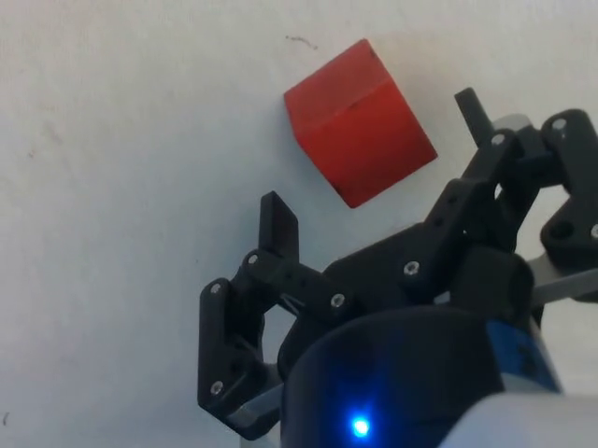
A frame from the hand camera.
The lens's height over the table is 0.269 meters.
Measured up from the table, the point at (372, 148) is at 0.052 meters.
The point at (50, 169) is 0.000 meters above the table.
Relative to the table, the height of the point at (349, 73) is 0.025 meters.
